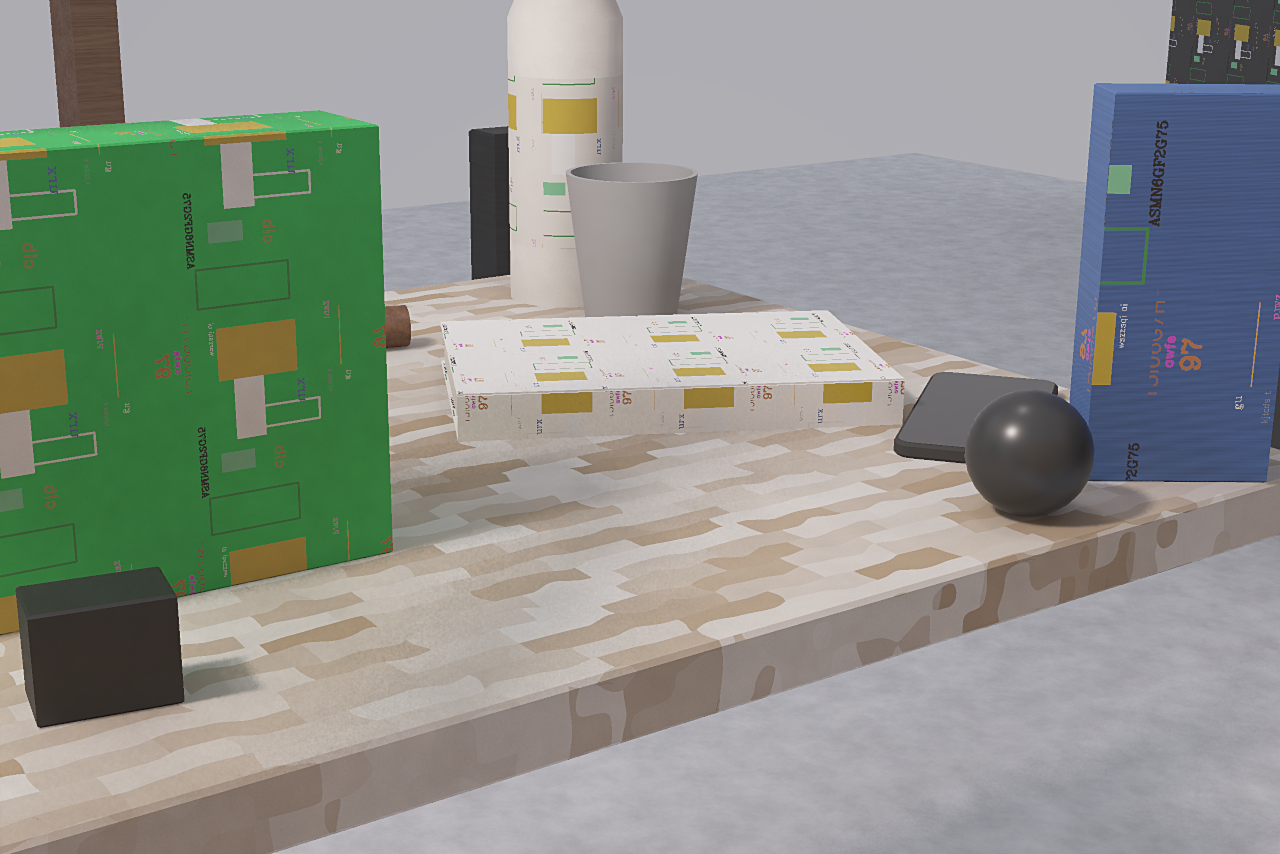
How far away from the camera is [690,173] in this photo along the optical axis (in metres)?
1.16

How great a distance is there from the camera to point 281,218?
2.319ft

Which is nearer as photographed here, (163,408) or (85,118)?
(163,408)

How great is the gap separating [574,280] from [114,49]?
4.895 ft

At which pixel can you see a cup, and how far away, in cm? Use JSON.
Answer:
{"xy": [631, 235], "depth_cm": 112.7}

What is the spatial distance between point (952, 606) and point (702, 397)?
0.22 metres

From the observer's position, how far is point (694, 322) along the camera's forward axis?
107.0cm

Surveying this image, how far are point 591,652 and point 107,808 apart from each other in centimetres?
18.8

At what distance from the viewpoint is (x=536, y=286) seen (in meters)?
1.22

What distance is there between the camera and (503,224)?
312.9cm

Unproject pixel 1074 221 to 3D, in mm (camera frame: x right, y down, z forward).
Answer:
(1363, -645, 5737)

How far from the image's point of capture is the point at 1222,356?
0.85 meters

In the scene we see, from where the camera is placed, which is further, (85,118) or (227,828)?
(85,118)

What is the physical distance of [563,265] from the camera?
1206mm

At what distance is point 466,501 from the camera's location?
2.743ft

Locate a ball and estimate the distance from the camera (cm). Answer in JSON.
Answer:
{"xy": [1029, 453], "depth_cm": 79.0}

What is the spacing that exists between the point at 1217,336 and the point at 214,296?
457 mm

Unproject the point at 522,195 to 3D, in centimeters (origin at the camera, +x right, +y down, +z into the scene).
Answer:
(-7.7, -15.3, 120.5)

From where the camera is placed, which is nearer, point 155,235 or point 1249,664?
point 155,235
